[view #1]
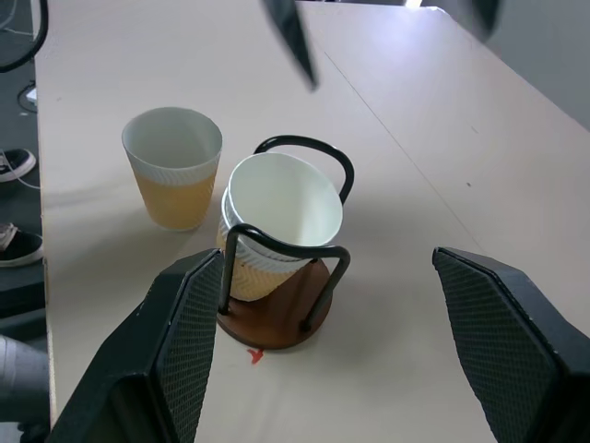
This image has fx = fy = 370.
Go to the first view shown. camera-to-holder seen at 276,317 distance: 28.5 centimetres
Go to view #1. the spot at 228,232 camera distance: 22.0 centimetres
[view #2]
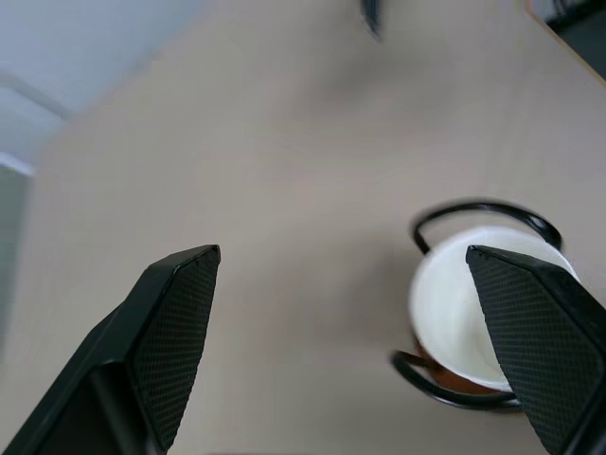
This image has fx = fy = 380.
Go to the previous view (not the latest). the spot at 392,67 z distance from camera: 59.2 centimetres
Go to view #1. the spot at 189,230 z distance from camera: 32.5 centimetres
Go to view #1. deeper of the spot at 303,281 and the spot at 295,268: the spot at 303,281
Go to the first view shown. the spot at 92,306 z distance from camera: 26.9 centimetres
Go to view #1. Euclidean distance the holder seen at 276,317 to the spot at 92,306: 13.8 centimetres
